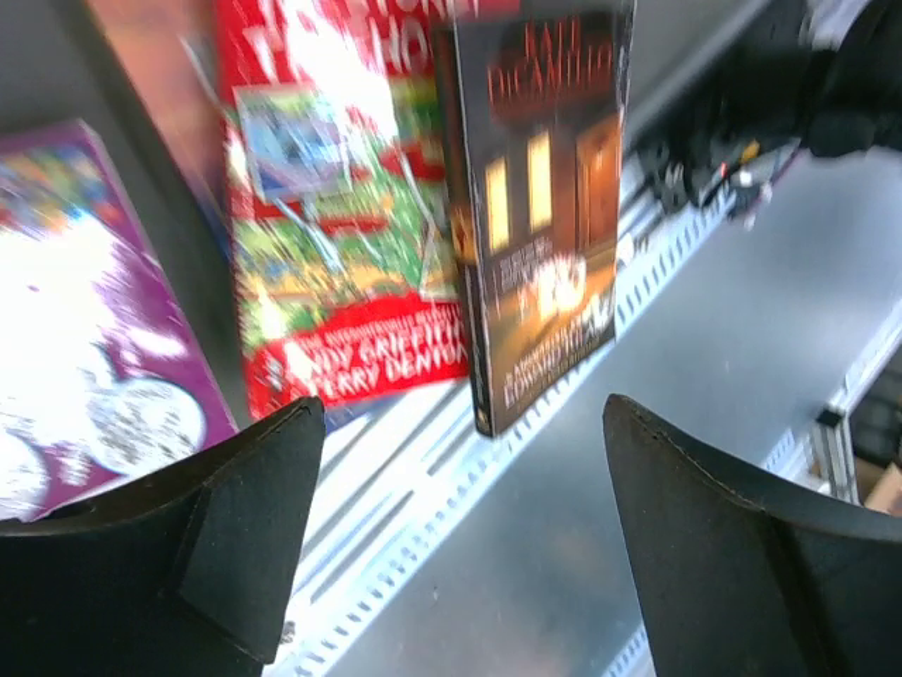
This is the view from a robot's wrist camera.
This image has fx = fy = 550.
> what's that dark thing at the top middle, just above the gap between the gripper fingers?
it's a dark-covered book showing a building with lit windows.
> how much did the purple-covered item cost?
can't tell what it cost, since no price shows in the photo.
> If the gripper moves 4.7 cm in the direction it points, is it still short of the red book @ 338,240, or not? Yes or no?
Yes.
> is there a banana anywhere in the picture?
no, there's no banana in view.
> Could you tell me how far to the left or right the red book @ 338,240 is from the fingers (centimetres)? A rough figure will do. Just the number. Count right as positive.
-5
